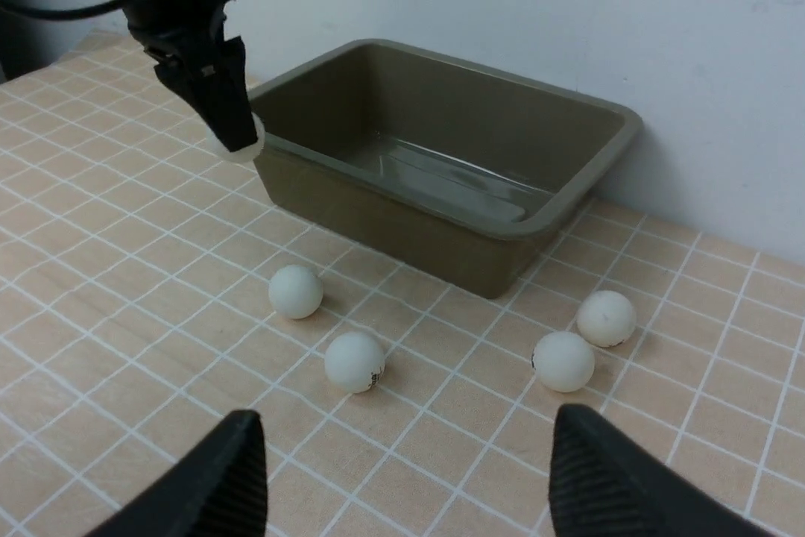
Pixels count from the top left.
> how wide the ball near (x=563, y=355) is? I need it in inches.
1.5 in
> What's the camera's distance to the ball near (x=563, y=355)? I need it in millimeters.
431 mm
